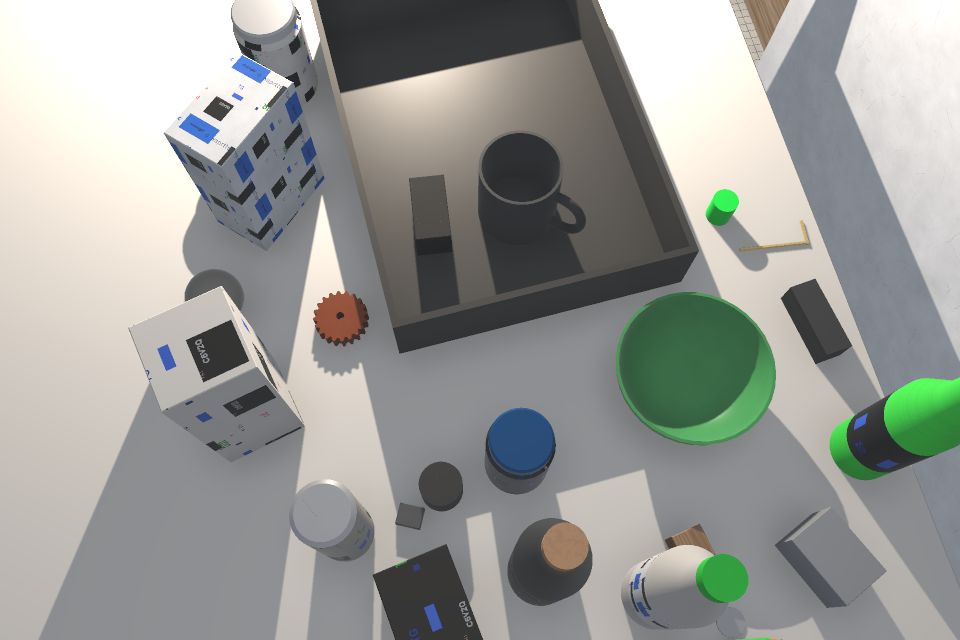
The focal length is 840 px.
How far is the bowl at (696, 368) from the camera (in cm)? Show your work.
Real size ≈ 14.6 cm
Endpoints: (616, 368), (775, 368)
Size in the image = 775 − 616 = 159 px
Distance from the camera = focal length × real size ÷ size in the image = 840 × 14.6 ÷ 159 = 77.1 cm
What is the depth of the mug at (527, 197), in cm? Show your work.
Real size ≈ 11.1 cm
Endpoints: (513, 131), (537, 239)
Size in the image = √((537 − 513)² + (239 − 131)²) = 111 px
Distance from the camera = focal length × real size ÷ size in the image = 840 × 11.1 ÷ 111 = 84.0 cm
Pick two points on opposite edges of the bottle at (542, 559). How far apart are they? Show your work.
Real size ≈ 5.8 cm
Endpoints: (515, 546), (586, 581)
Size in the image = √((586 − 515)² + (581 − 546)²) = 79 px
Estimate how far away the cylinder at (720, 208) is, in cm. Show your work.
Real size ≈ 3.9 cm
Endpoints: (712, 223), (731, 191)
Size in the image = √((731 − 712)² + (223 − 191)²) = 37 px
Distance from the camera = focal length × real size ÷ size in the image = 840 × 3.9 ÷ 37 = 88.5 cm
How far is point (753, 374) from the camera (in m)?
0.80
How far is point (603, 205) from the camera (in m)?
0.90
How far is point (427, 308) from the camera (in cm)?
85.5
